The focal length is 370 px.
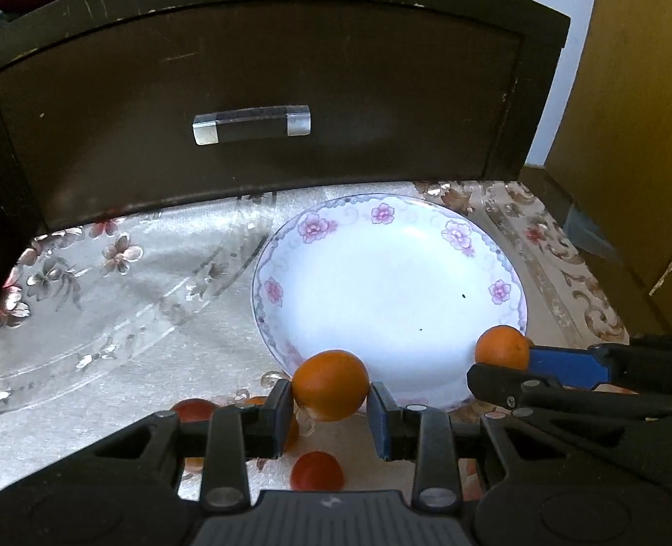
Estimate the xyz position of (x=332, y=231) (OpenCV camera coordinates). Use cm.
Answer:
(-0.3, -3.2, 28.1)

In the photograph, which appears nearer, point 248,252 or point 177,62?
point 177,62

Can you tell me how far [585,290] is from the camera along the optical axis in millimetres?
273

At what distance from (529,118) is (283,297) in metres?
0.288

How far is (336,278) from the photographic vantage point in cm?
26.3

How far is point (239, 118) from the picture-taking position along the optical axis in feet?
0.814

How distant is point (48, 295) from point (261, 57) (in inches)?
10.27

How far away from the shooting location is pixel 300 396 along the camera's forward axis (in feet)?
0.445

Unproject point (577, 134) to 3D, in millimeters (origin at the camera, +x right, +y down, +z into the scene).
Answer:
(576, -346, 684)

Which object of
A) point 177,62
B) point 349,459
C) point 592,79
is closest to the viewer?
point 349,459

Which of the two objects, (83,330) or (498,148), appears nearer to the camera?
(83,330)

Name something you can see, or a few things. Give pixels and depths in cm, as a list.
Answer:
- white plate [269, 278]: 23.7 cm
- floral tablecloth [108, 317]: 23.5 cm
- metal handle [252, 125]: 25.3 cm

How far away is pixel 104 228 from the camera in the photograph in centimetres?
28.5

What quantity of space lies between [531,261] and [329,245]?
18.0 centimetres

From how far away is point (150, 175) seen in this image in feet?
0.911

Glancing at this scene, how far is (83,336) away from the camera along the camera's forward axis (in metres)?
0.222

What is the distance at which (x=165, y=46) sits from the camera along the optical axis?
20.4 centimetres

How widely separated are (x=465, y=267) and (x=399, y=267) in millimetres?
51
